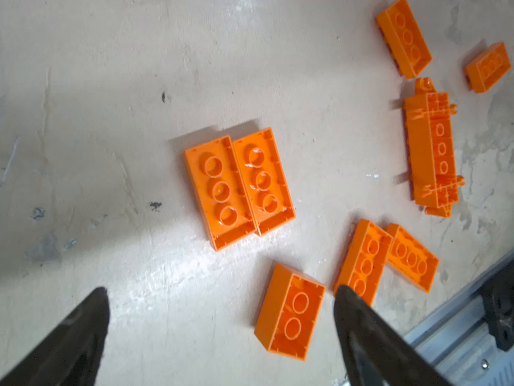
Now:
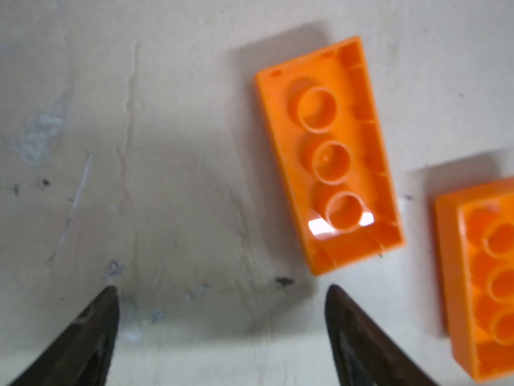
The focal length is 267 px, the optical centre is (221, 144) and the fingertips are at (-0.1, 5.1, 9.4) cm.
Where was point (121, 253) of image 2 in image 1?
[43, 201]
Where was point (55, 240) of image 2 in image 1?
out of view
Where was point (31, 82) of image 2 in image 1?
out of view
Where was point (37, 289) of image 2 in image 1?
out of view
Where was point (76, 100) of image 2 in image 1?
[7, 102]
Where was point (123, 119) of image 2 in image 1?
[41, 113]
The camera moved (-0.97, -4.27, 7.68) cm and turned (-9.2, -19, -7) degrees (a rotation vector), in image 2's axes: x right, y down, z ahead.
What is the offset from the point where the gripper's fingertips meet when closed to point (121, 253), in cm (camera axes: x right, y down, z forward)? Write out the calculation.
Match in image 1: (43, 201)
Lens distortion: small
Without the rotation = (43, 201) rotated by (9.2, 19, 7) degrees = (150, 138)
Disparity in y = 138 - 253 = -115 px
Pixels from centre = 138 - 144 = -6 px
Depth = (focal length · move down - pixels from centre · move ahead) / disparity = (267 · (-4.27) - (-6) · 7.68) / (-115) = (-1140.09 - (-46.08)) / (-115) = -1094.01 / (-115) = 9.5 cm
Right of the camera ≈ -3.5 cm
Down from the camera ≈ 3.6 cm
From the fingertips = (right, down, depth) - fingertips = (-3.5, 3.6, 9.5) - (-0.1, 5.1, 9.4) = (-3.4, -1.5, 0.1) cm
Between the fingers? maybe
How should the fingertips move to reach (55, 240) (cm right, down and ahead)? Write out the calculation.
Match in image 1: out of view, so can't triangulate
Depth by eye ≈ 9.6 cm
Right of the camera ≈ -5.9 cm
Down from the camera ≈ 3.2 cm
From the fingertips = (right, down, depth) - fingertips = (-5.9, 3.2, 9.6) - (-0.1, 5.1, 9.4) = (-5.8, -1.9, 0.2) cm
Between the fingers? no
